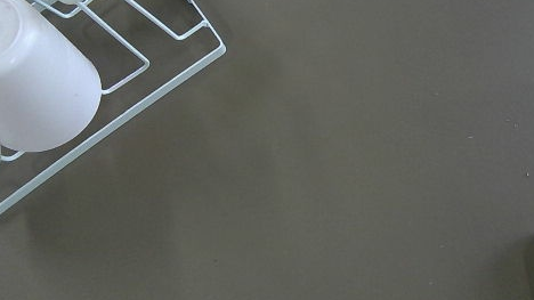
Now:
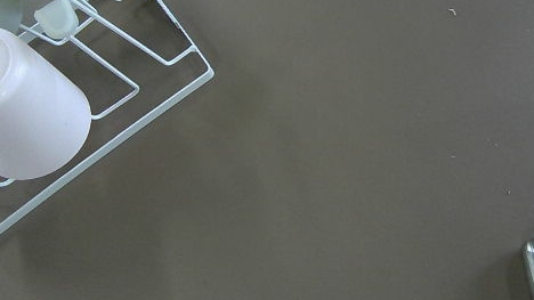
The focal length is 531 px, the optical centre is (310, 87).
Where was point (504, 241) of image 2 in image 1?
[523, 223]
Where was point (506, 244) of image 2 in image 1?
[524, 227]
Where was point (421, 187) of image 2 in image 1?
[438, 168]
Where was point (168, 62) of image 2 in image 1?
[179, 36]
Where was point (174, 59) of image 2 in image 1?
[185, 34]
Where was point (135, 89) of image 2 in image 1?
[145, 64]
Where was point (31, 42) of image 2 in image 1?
[40, 12]
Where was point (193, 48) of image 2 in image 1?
[204, 23]
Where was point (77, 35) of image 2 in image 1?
[88, 5]
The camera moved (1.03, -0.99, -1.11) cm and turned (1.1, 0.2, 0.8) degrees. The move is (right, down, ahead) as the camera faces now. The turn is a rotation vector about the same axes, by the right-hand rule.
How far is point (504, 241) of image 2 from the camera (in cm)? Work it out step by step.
Same point in image 1: (523, 223)
Lens distortion: small
With the camera's turn undone = (523, 223) rotated by (-1.1, -0.2, -0.8) degrees = (524, 231)
Shift in x = 524 − 504 = 20 px
Pixels from centre = 524 − 310 = 214 px
Depth = (focal length × move right − pixels from centre × move ahead) ÷ shift = (531 × 1.03 − 214 × (-1.11)) ÷ 20 = (546.93 − (-237.54)) ÷ 20 = 784.47 ÷ 20 = 39.2 cm
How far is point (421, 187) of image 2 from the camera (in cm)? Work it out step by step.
Same point in image 1: (438, 168)
Lens distortion: small
With the camera's turn undone = (438, 168) rotated by (-1.1, -0.2, -0.8) degrees = (438, 177)
Shift in x = 438 − 421 = 17 px
Pixels from centre = 438 − 310 = 128 px
Depth = (focal length × move right − pixels from centre × move ahead) ÷ shift = (531 × 1.03 − 128 × (-1.11)) ÷ 17 = (546.93 − (-142.08)) ÷ 17 = 689.01 ÷ 17 = 40.5 cm
